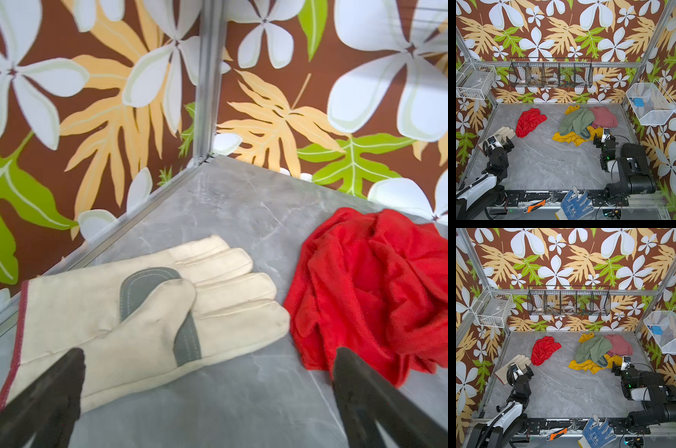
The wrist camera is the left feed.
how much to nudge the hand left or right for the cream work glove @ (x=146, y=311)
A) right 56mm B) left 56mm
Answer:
B)
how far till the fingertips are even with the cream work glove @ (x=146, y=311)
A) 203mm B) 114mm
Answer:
B)
